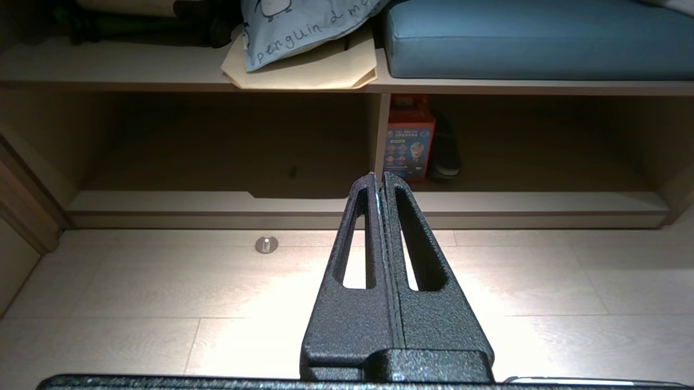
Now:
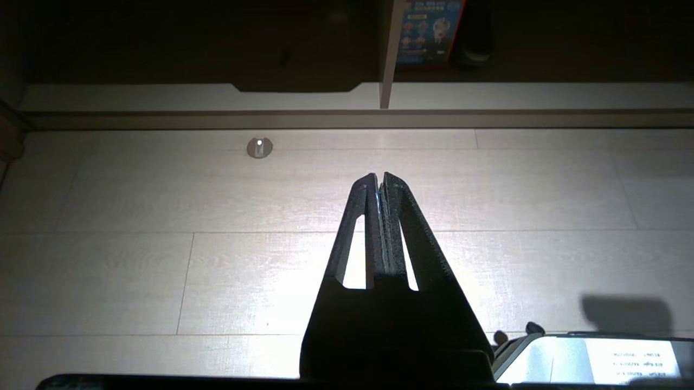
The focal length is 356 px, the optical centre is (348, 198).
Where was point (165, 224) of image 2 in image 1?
[174, 310]
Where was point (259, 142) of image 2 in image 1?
[266, 240]
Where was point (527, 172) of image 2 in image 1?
[502, 265]
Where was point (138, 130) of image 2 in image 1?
[162, 229]
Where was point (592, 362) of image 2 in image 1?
out of view
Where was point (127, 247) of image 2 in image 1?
[135, 331]
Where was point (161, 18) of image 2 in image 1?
[195, 144]
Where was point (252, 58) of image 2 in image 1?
[266, 173]
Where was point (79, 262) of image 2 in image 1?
[86, 346]
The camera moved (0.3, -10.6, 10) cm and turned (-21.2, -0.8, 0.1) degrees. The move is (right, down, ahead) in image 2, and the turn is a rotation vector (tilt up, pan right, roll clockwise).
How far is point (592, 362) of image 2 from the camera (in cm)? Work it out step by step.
Same point in image 1: out of view, so can't triangulate
Depth: about 41.0 cm
